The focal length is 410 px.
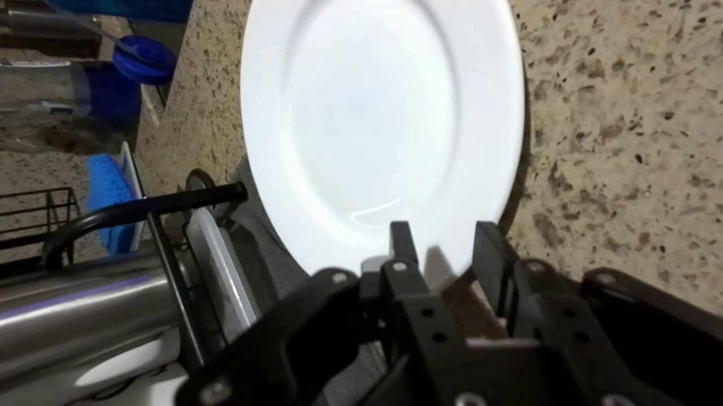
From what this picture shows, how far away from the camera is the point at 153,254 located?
354 mm

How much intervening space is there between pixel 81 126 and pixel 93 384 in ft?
1.213

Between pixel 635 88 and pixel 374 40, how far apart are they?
0.125 meters

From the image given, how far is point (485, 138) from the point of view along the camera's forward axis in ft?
0.573

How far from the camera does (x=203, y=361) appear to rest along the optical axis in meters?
0.284

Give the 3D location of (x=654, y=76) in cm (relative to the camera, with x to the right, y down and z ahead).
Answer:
(9.9, -4.3, 14.1)

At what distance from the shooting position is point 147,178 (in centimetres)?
59.4

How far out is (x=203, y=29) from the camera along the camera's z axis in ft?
1.243

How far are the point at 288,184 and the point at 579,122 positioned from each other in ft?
0.614

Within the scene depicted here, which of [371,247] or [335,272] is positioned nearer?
[335,272]

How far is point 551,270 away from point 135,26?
0.575 meters

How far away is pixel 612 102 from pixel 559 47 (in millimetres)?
30

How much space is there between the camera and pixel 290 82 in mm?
279

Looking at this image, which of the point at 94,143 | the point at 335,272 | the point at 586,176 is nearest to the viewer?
the point at 335,272

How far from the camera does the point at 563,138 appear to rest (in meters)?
0.166

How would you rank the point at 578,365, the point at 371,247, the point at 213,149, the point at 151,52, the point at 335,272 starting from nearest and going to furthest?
the point at 578,365 → the point at 335,272 → the point at 371,247 → the point at 213,149 → the point at 151,52

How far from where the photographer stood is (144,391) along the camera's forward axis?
0.373 meters

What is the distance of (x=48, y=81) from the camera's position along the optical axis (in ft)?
1.602

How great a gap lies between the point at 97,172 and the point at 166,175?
127 millimetres

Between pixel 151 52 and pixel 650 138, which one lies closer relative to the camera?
pixel 650 138

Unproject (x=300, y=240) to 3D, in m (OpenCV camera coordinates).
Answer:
(-0.043, 0.025, 0.278)

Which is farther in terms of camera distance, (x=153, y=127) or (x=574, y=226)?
(x=153, y=127)

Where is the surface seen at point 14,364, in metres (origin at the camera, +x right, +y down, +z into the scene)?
(-0.230, 0.106, 0.274)
